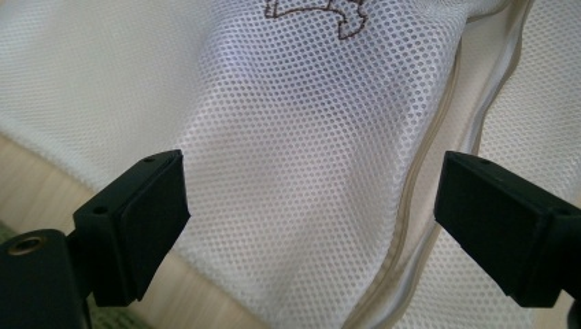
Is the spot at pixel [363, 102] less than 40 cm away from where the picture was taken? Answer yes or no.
yes
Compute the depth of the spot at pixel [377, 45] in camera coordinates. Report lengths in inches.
roughly 6.9 in
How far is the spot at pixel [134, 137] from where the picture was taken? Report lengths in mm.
roughly 218 mm
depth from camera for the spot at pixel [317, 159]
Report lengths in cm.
roughly 19.7 cm
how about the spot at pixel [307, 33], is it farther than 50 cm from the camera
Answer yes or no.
no
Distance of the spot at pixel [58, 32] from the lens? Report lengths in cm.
roughly 26.2 cm
